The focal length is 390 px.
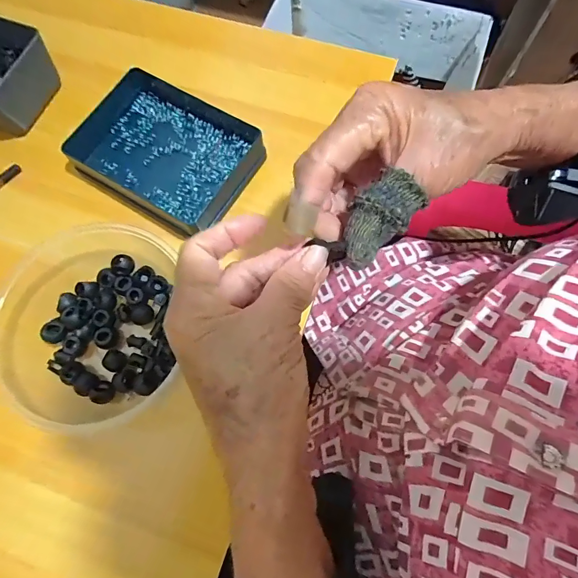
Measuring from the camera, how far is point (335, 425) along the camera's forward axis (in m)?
0.283

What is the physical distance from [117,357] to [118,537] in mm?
125

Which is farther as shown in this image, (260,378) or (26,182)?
(26,182)

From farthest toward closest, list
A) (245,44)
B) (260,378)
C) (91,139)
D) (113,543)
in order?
(245,44) > (91,139) > (113,543) > (260,378)

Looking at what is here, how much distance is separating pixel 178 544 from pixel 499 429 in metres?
0.225

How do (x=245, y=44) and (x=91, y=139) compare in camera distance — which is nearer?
(x=91, y=139)

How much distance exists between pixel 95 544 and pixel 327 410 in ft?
0.614

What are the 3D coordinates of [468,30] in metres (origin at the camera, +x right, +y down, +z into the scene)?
(0.323, -0.466, 0.710)

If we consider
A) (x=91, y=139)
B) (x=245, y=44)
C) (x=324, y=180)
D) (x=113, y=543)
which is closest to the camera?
(x=324, y=180)

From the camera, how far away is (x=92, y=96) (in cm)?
40.4

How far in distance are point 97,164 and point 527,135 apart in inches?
13.20

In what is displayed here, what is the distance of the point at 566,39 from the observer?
1.006 m

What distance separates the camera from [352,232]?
21.4 centimetres

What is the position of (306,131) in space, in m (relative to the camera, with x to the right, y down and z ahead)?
(0.016, -0.148, 0.371)

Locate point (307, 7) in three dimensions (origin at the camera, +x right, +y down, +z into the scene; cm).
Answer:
(3.6, -56.0, 78.3)

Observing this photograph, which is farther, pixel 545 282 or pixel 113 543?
pixel 113 543

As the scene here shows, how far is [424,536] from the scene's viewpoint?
7.88 inches

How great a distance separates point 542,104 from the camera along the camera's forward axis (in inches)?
8.87

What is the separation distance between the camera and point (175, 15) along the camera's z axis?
421 millimetres

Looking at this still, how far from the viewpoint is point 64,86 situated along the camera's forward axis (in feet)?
1.326

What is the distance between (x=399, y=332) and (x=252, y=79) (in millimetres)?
289

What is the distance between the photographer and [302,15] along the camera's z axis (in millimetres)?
801

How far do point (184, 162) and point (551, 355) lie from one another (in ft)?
1.038
